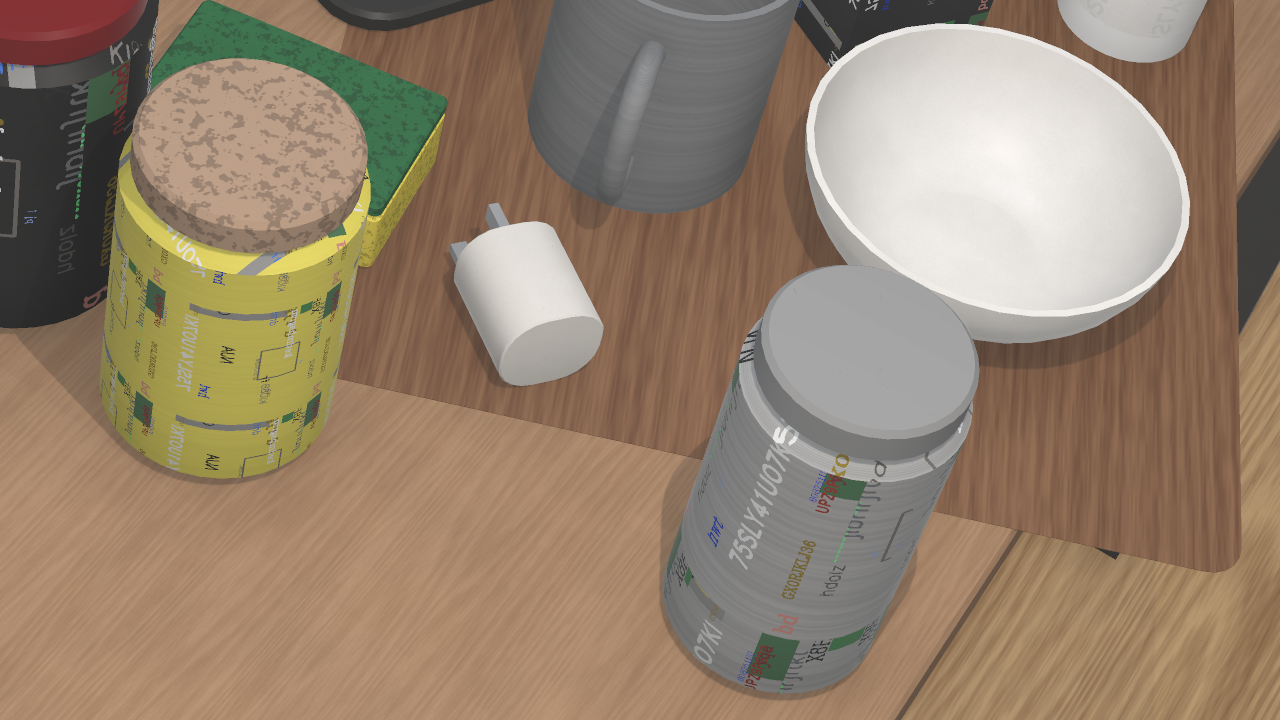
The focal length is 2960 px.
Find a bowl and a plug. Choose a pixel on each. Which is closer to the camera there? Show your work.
Bowl: pixel (995, 178), depth: about 119.2 cm
Plug: pixel (526, 300), depth: about 106.0 cm
Comparison: 106.0 < 119.2
Answer: plug
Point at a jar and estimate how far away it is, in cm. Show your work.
Location: (819, 477)
Opposite edges: (713, 432), (925, 526)
Apparent size = sqrt((925 - 713)^2 + (526 - 432)^2) = 232 px
True size: about 7.5 cm
Depth = focal length * true size / apparent size = 2960 * 7.5 / 232 = 95.7 cm
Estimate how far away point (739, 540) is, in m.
0.962
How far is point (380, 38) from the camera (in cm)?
118.2
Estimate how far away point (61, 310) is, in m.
1.047
